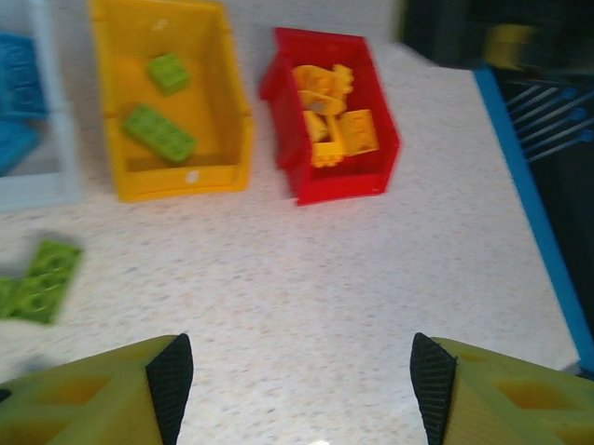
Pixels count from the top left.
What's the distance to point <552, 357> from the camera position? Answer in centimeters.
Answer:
51.3cm
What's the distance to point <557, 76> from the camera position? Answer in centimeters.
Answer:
17.7cm
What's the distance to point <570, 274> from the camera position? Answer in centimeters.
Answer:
59.0cm
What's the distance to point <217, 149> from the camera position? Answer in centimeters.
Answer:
38.9cm
